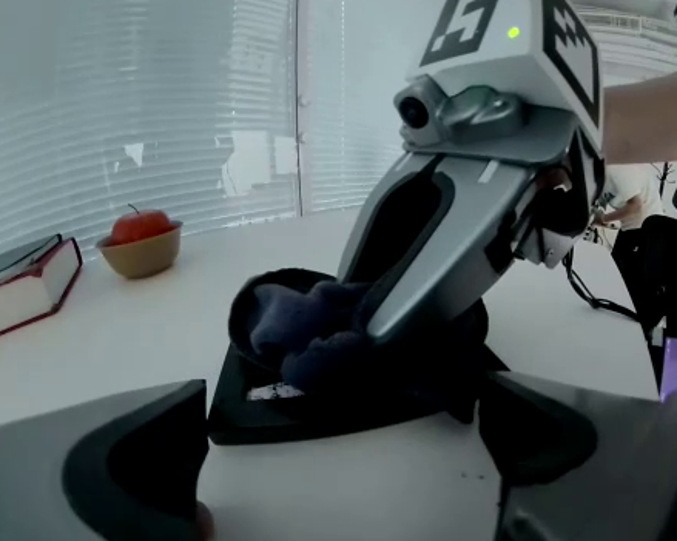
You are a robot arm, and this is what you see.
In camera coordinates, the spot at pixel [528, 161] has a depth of 8.0 centimetres.
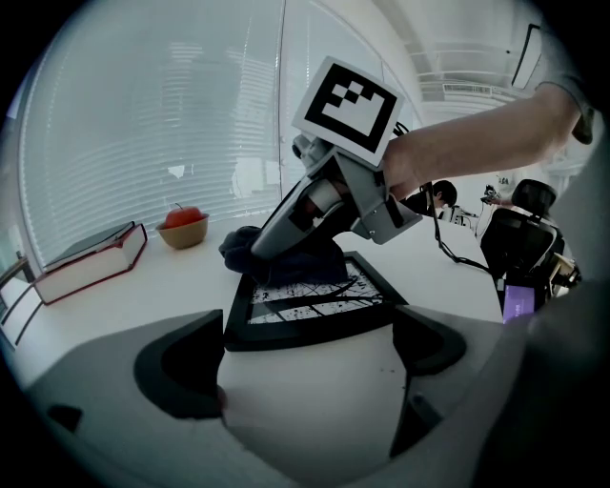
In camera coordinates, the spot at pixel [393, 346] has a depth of 8.7 centimetres.
